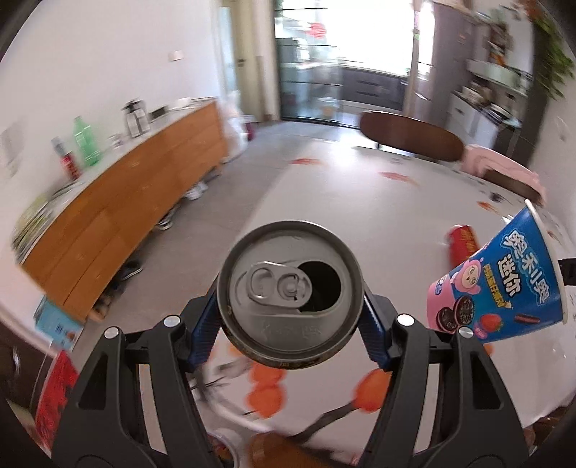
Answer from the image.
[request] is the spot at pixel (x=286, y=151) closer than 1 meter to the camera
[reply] Nope.
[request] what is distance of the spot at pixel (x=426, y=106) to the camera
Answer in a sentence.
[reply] That's 1.59 meters.
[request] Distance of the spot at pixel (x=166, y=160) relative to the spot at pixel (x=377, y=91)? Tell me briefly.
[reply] Roughly 3.19 meters.
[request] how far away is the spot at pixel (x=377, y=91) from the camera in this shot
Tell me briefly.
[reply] Around 2.81 meters.
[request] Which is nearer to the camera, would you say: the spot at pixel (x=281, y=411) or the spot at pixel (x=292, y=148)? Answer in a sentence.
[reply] The spot at pixel (x=281, y=411) is closer to the camera.
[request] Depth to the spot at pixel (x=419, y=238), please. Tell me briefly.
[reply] About 0.38 meters.
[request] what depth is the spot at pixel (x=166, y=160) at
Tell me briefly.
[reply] Around 1.24 meters.
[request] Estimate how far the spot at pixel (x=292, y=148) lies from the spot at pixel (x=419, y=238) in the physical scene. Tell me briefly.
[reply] Around 2.02 meters.
